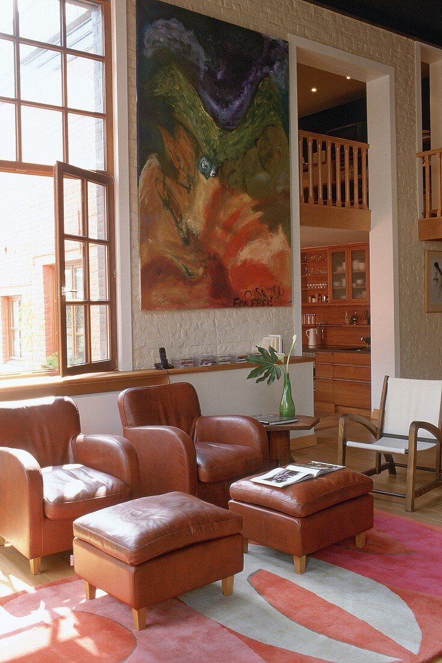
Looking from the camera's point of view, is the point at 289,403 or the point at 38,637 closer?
the point at 38,637

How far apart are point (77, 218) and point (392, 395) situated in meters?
2.98

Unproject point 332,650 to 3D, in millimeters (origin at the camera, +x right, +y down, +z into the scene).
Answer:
(473, 1348, 2727)

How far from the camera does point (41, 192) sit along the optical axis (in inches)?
354

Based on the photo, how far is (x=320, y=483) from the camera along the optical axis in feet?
12.1

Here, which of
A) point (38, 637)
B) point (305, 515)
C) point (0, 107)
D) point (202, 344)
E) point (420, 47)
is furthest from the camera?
point (420, 47)

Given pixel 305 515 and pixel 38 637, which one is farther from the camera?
pixel 305 515

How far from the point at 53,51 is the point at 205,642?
4657mm

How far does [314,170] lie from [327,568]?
716 cm

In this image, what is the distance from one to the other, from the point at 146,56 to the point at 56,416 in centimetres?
331

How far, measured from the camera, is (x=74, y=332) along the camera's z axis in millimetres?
5246

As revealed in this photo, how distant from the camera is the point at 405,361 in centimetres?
846

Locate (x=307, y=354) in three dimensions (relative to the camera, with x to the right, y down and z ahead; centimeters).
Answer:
(121, 32, 899)

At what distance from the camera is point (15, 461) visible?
3645 mm

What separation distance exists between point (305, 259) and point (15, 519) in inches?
307

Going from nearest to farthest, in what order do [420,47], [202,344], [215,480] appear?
[215,480], [202,344], [420,47]

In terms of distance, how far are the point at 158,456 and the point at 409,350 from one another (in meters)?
5.13

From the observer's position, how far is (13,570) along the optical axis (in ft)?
12.1

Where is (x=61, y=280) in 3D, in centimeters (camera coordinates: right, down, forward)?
(-126, -40, 508)

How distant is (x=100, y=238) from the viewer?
5.51 m

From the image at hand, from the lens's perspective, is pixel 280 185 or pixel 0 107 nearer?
pixel 0 107

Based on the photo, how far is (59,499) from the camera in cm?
359

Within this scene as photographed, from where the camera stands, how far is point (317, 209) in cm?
761
